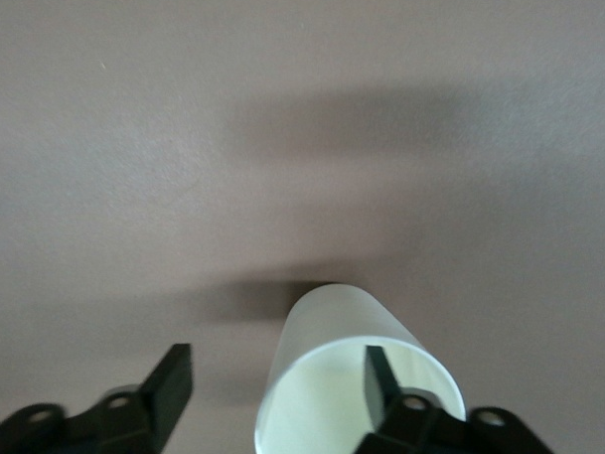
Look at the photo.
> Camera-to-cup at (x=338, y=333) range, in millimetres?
139
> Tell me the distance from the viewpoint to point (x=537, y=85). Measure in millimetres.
198
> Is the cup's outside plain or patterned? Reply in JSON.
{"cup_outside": "plain"}
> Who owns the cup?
I can't tell who owns the cup from the photo.
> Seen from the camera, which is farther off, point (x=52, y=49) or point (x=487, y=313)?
point (x=487, y=313)
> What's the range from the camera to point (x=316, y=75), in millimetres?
194
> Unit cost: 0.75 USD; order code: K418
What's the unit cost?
0.75 USD
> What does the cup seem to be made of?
It looks like it's made of plastic.
